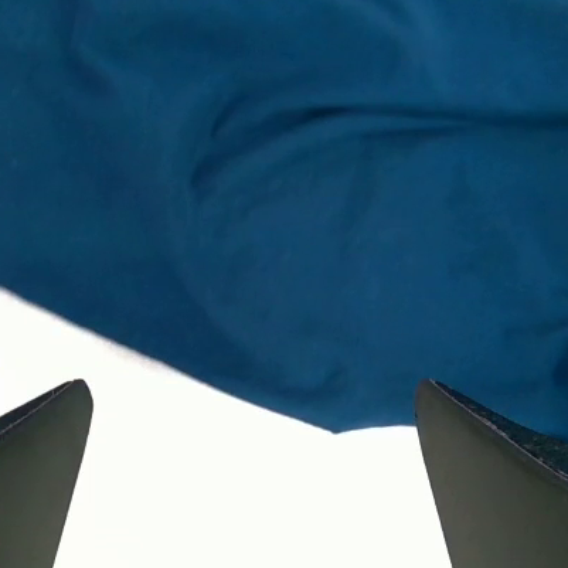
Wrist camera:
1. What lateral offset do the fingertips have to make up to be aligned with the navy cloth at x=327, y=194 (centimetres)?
right: 3.7
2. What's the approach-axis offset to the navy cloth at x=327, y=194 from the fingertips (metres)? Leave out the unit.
0.149
